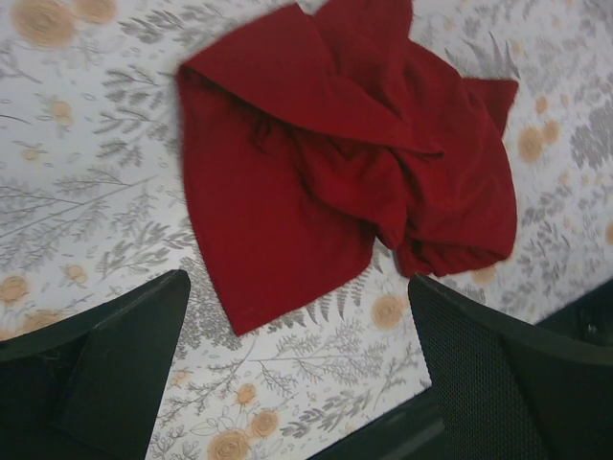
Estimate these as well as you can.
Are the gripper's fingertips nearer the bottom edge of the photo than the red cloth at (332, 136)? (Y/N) Y
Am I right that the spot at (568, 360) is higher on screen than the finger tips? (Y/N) N
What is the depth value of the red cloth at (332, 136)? 13.1 inches
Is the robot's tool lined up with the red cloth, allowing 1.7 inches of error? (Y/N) N
